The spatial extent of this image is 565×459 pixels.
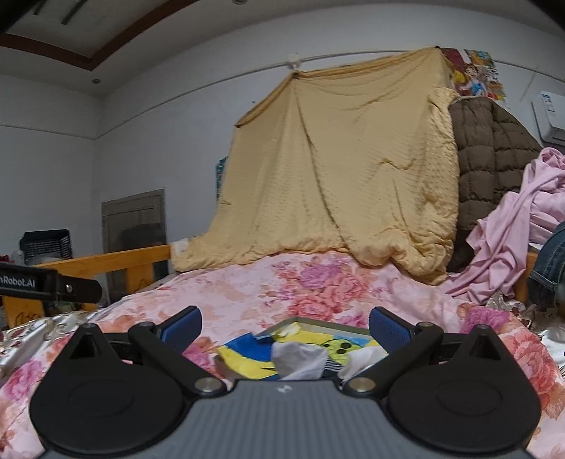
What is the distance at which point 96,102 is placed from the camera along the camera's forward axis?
6.412ft

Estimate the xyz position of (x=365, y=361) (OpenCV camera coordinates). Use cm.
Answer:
(10.9, 16.1, 32.4)

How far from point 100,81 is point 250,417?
2.993 m

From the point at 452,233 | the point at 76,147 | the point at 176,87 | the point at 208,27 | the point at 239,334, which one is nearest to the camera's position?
the point at 239,334

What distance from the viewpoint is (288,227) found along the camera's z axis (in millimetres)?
1015

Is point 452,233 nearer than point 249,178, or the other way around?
point 452,233

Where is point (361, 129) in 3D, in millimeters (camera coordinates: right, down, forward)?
(358, -557, 1137)

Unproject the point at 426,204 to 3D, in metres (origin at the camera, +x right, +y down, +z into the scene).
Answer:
(0.476, -0.136, 0.791)

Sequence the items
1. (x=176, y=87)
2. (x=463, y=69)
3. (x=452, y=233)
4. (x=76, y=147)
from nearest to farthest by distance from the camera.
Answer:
1. (x=452, y=233)
2. (x=463, y=69)
3. (x=176, y=87)
4. (x=76, y=147)

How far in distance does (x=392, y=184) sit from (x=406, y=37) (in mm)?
1047

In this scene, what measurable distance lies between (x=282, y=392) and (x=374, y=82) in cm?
150.0

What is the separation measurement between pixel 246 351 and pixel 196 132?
1.564 meters

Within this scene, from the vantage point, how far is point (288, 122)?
1.249 m

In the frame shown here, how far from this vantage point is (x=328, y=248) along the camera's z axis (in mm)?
911

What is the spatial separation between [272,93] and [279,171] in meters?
0.588

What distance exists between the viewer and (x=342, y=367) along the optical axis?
13.38 inches

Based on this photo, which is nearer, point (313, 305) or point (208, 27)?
point (313, 305)

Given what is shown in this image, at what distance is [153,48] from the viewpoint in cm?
149.5

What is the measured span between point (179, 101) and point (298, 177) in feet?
4.047

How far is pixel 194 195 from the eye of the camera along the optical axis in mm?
1629

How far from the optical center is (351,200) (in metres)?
1.024

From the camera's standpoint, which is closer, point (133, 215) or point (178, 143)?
point (178, 143)

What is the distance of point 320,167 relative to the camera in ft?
3.715
